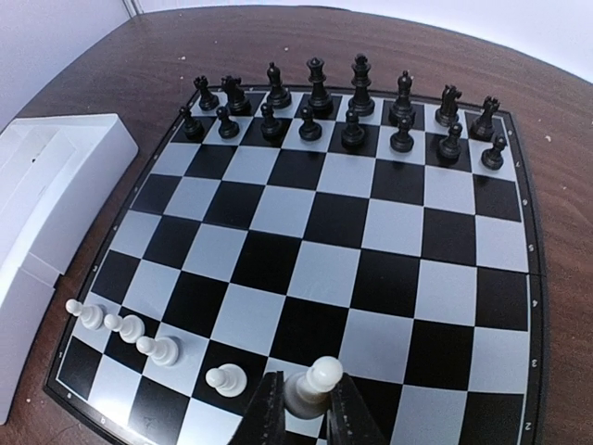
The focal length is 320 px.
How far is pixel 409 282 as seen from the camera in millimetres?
148

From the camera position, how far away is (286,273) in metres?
0.159

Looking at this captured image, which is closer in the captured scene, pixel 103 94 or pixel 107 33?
pixel 103 94

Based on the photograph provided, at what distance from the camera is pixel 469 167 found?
0.180 metres

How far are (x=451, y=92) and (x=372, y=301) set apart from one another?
0.466ft

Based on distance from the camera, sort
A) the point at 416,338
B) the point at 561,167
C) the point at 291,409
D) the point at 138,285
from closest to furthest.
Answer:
the point at 291,409 < the point at 416,338 < the point at 138,285 < the point at 561,167

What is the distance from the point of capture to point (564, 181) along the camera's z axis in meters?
0.181

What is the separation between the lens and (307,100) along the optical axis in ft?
0.759

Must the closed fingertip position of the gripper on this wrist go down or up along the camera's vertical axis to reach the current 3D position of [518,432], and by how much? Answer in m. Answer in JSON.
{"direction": "down", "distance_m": 0.044}

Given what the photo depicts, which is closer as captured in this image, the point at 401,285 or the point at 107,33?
the point at 401,285

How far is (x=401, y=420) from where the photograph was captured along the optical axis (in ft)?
0.373

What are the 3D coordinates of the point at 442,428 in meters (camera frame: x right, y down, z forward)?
(0.062, 0.092, 0.108)

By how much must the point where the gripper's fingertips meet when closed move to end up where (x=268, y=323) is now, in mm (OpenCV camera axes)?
(-18, -5, 54)

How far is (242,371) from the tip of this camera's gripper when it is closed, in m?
0.051

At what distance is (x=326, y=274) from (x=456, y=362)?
3.04 inches

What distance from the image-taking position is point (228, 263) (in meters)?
0.166

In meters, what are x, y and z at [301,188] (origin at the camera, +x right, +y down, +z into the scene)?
(0.000, -0.019, 0.186)

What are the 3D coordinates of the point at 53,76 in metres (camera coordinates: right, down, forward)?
(-0.528, -0.306, 0.475)

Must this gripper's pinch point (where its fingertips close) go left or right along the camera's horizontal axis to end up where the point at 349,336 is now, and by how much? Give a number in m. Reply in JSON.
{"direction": "right", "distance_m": 0.021}

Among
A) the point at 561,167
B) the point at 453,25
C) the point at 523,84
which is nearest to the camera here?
the point at 561,167

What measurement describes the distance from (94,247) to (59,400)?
11.8cm

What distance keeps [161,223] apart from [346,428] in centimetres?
16.7

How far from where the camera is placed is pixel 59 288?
0.625 feet

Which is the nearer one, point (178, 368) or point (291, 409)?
point (291, 409)

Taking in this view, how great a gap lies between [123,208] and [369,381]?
0.192m

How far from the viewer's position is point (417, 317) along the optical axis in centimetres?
13.8

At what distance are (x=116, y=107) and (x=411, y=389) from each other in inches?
15.35
